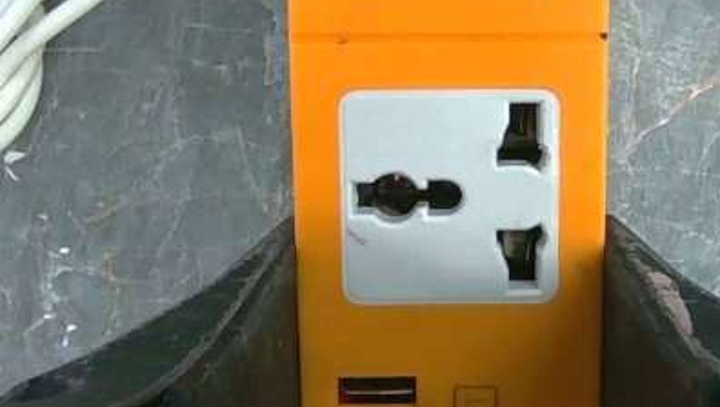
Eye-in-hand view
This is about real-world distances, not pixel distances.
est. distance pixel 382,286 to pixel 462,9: 0.044 m
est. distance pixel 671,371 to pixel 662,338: 0.004 m
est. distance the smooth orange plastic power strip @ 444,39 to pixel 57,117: 0.252 m
